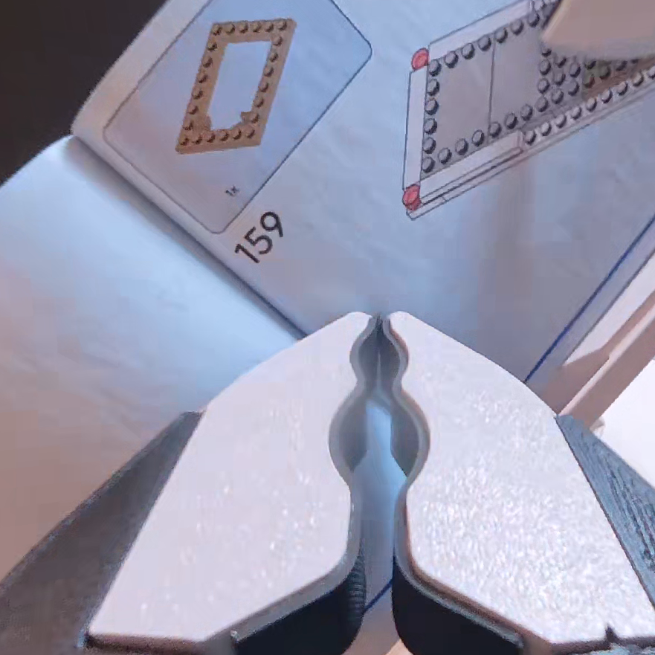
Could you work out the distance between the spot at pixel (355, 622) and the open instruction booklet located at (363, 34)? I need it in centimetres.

11.7 centimetres

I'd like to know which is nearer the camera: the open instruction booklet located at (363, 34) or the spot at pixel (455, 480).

the spot at pixel (455, 480)

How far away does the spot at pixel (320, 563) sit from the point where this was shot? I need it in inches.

2.8 inches

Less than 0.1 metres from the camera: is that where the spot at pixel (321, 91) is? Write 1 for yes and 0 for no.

0

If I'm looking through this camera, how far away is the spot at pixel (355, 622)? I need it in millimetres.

74 millimetres

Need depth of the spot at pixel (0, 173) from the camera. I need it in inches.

5.1 inches

